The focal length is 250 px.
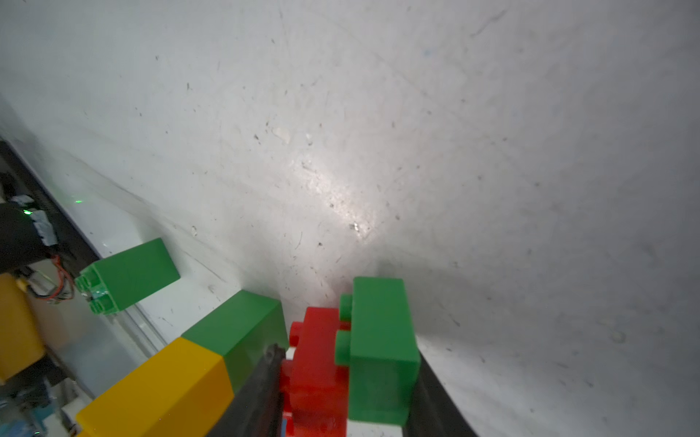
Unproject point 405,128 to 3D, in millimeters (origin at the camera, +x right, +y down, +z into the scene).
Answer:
(21, -27, 79)

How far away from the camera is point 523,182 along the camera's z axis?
70 mm

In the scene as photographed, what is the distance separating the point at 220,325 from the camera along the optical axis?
0.122 meters

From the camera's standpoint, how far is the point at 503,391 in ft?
0.305

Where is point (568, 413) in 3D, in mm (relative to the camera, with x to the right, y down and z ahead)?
(79, 63, 85)

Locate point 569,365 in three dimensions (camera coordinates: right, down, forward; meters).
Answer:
(0.075, 0.045, 0.080)

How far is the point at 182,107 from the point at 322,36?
81 mm

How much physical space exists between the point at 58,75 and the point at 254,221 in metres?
0.180

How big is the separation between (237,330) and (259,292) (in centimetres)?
2.5

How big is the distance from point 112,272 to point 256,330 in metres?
0.104

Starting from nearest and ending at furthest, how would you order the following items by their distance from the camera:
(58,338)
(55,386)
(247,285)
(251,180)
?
(251,180), (247,285), (58,338), (55,386)

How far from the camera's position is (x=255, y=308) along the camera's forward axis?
0.132 meters

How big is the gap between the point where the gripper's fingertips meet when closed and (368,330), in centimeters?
3.0

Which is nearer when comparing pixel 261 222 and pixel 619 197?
pixel 619 197

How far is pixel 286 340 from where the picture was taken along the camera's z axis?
0.469 ft

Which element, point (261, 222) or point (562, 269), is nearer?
point (562, 269)

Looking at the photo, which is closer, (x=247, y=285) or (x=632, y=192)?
(x=632, y=192)

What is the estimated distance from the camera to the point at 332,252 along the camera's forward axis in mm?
108

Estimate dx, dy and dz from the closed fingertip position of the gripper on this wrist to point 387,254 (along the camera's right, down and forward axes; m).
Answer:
(0.018, -0.038, 0.002)

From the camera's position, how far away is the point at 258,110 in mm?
101

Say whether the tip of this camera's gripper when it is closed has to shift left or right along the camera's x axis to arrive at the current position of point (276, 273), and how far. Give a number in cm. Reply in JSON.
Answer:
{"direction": "left", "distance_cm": 3.4}

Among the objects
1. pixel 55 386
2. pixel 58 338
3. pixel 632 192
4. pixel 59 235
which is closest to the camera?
pixel 632 192

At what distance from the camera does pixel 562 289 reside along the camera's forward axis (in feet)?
0.244

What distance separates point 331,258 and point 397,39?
0.257 feet

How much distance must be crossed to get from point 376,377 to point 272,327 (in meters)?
0.079

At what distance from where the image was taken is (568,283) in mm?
73

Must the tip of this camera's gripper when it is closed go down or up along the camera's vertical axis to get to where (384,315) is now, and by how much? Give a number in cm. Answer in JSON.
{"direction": "up", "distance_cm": 2.2}
